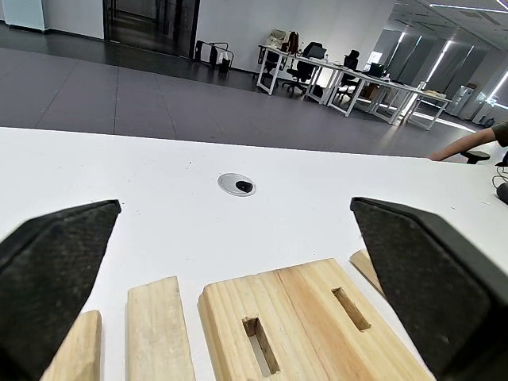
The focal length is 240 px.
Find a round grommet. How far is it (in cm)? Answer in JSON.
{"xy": [235, 184], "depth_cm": 36.9}
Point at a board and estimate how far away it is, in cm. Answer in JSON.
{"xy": [302, 317], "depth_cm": 18.5}
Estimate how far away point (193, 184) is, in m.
0.341
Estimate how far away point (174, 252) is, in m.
0.239
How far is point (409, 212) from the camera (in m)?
0.068
